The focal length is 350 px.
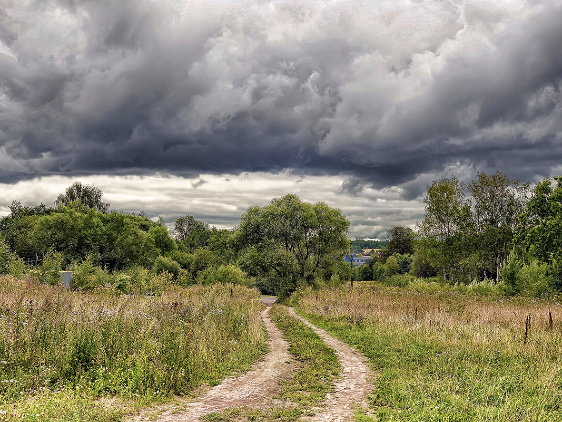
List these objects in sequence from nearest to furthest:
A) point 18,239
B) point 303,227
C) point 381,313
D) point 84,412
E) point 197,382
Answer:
point 84,412, point 197,382, point 381,313, point 303,227, point 18,239

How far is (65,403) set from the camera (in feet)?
16.7

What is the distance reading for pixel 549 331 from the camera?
11.7 meters

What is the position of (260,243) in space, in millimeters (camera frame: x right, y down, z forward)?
(-2501, 3998, 41728)

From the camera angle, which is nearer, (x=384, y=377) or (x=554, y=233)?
(x=384, y=377)

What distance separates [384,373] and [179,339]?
501 centimetres

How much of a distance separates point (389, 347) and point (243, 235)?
108 feet

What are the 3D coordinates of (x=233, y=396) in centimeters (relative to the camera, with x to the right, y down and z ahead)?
(-91, 352, 657)

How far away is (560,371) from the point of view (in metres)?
8.14

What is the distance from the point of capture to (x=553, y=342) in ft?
34.0

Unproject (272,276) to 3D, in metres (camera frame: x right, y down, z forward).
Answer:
(-1.05, 7.55, 39.76)

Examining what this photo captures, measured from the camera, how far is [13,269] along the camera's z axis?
1880cm

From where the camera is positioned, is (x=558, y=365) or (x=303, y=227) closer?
(x=558, y=365)

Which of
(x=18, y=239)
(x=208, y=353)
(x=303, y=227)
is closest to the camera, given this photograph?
(x=208, y=353)

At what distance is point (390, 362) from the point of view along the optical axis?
947cm

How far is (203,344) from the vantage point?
8707 millimetres

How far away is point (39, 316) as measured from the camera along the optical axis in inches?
294

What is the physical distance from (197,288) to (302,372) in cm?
1248

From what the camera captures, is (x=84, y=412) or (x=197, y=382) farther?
(x=197, y=382)

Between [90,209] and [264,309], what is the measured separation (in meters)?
43.3

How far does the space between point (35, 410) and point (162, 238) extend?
67.0 metres

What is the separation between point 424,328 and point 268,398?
8.22 meters

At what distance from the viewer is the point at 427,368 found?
333 inches
